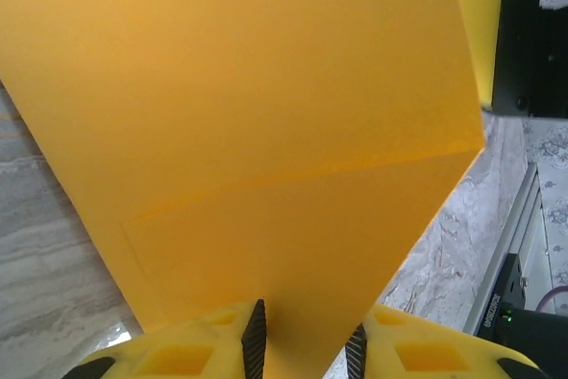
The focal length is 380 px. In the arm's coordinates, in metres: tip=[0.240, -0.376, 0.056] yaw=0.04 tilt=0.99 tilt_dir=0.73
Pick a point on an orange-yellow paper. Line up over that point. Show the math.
Orange-yellow paper: pixel (253, 120)
Spot straight below the gripper: (305, 321)
Gap right in the image ≈ -0.025 m
Gap up in the image ≈ 0.044 m
Image right, in the arm's axes = (cos(yaw), sin(yaw)) = (cos(0.04), sin(0.04)) = (0.999, 0.040)
Image up, in the arm's axes = (-sin(yaw), cos(yaw)) = (-0.040, 0.999)
Move = gap right × image right + gap up × image up = -0.025 × (0.999, 0.040) + 0.044 × (-0.040, 0.999) = (-0.027, 0.043) m
Target = tip + move = (0.240, -0.376) + (-0.027, 0.043) = (0.213, -0.333) m
Distance to move = √((-0.027)² + 0.043²) = 0.051 m
Lined up to begin with (within 0.02 m)? 0.051 ≥ 0.02, so no
